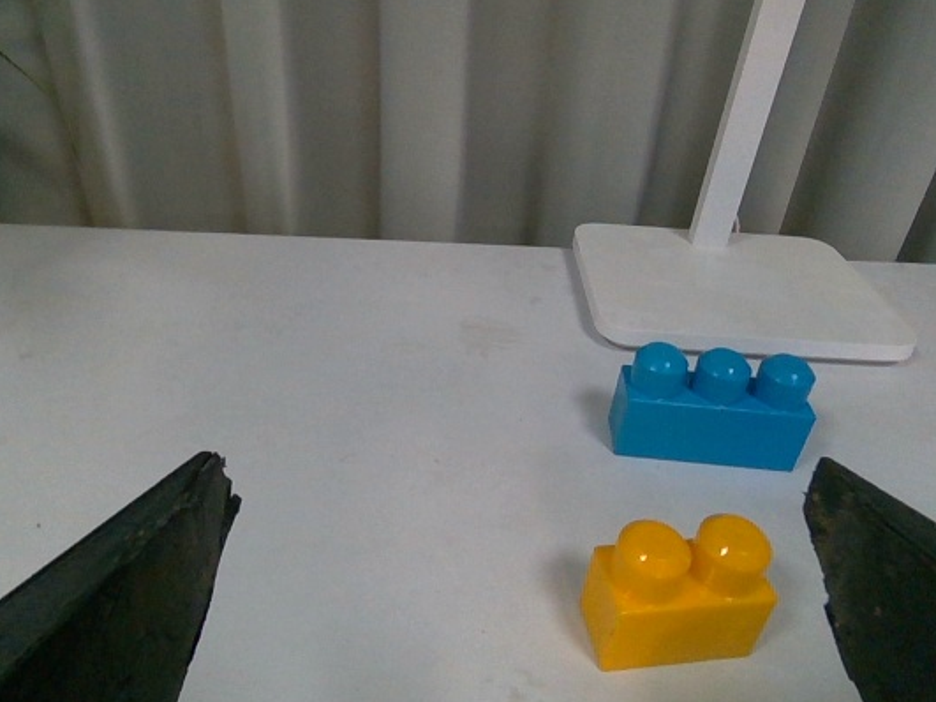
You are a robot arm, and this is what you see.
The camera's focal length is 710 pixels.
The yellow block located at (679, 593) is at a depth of 0.254 m.
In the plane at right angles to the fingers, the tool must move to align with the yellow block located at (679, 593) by 0.075 m to the right and 0.137 m down.
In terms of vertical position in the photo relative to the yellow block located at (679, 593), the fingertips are further up.
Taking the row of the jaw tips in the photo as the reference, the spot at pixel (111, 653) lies below it.
